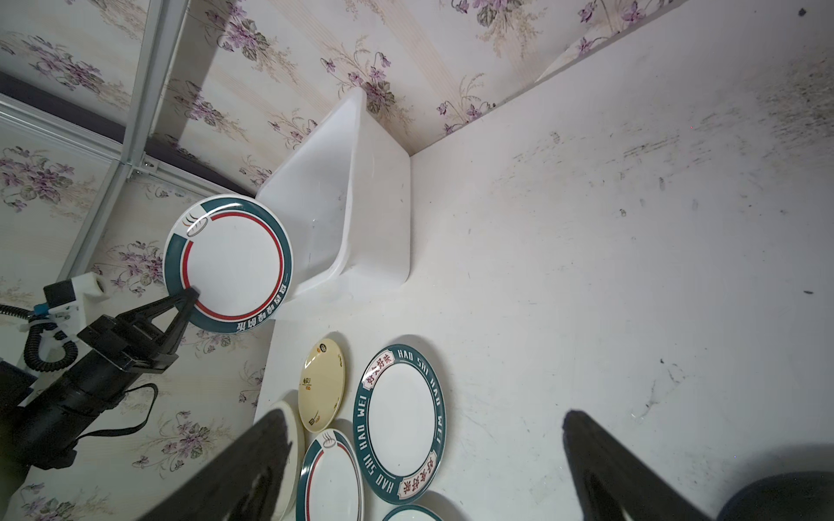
<question>Tell me the distance from the viewpoint to the patterned plate at x=227, y=245. [cm] Digits only.</question>
<answer>41.4</answer>
